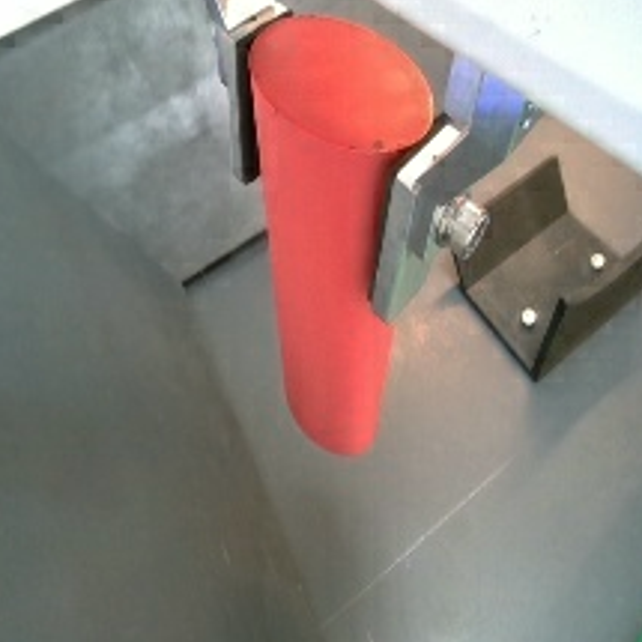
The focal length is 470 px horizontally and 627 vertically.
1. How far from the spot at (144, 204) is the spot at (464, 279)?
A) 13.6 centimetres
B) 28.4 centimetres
B
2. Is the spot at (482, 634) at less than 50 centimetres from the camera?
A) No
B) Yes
B
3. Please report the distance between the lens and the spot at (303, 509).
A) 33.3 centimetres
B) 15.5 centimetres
A
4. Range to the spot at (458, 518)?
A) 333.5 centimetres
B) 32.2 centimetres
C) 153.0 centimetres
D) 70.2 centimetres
B
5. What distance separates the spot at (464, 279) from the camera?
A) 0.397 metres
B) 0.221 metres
A
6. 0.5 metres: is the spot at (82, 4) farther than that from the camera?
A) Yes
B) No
B
